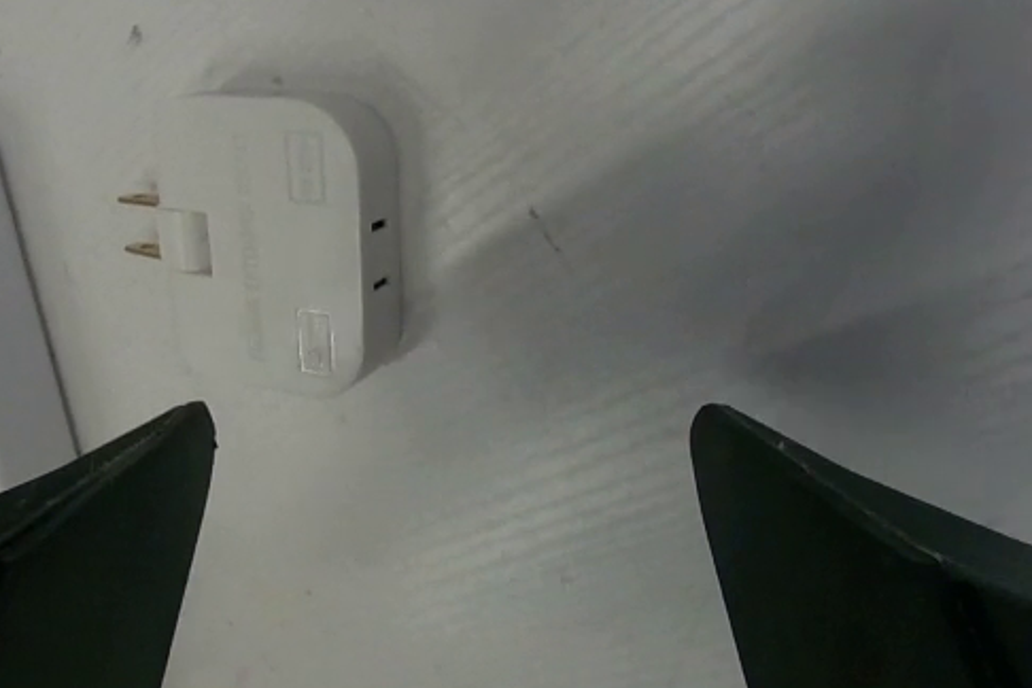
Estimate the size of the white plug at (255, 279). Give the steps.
Real size ~ 6.4 cm
Edge pixels: (250, 92), (259, 385)
Size in pixels = sqrt((259 - 250)**2 + (385 - 92)**2) = 293 px
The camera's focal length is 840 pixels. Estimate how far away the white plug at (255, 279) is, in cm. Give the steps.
Depth = focal length * real size / size in pixels = 840 * 6.4 / 293 = 18.3 cm
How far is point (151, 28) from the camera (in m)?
0.191
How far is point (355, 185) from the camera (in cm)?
16.4
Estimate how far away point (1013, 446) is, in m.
0.143
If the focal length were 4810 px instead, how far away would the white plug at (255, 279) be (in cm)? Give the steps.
Depth = focal length * real size / size in pixels = 4810 * 6.4 / 293 = 105.1 cm
